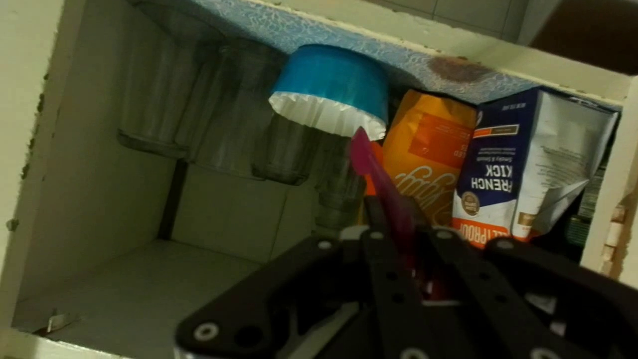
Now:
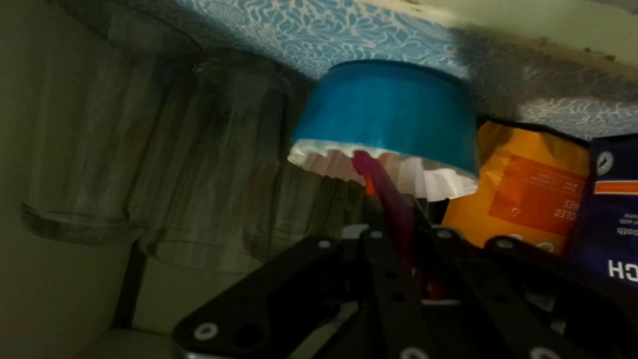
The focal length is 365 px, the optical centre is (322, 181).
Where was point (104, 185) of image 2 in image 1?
[163, 122]
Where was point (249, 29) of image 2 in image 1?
[252, 27]
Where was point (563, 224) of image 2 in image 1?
[458, 160]
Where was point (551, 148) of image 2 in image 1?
[449, 108]
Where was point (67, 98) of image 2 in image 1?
[143, 67]
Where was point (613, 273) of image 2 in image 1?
[474, 186]
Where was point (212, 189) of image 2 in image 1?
[229, 129]
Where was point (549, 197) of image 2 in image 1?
[449, 141]
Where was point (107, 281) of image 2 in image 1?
[154, 202]
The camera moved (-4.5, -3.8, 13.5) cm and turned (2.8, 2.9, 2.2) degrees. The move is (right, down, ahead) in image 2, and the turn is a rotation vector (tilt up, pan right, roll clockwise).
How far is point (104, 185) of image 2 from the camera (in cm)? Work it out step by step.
In image 1: (163, 122)
Lens distortion: small
Without the rotation = (163, 122) rotated by (-2.8, -2.9, -2.2) degrees = (140, 146)
Shift in y = 146 - 185 = -39 px
Pixels from centre = 146 - 181 = -35 px
Depth = (focal length * move down - pixels from centre * move ahead) / shift = (365 * (-3.8) - (-35) * 13.5) / (-39) = (-1387 - (-472.5)) / (-39) = -914.5 / (-39) = 23.4 cm
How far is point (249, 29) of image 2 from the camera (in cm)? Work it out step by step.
In image 1: (252, 27)
Lens distortion: small
Without the rotation = (252, 27) rotated by (-2.8, -2.9, -2.2) degrees = (229, 49)
Shift in x = 229 - 249 = -20 px
Pixels from centre = 229 - 322 = -93 px
Depth = (focal length * move right - pixels from centre * move ahead) / shift = (365 * (-4.5) - (-93) * 13.5) / (-20) = (-1642.5 - (-1255.5)) / (-20) = -387 / (-20) = 19.4 cm
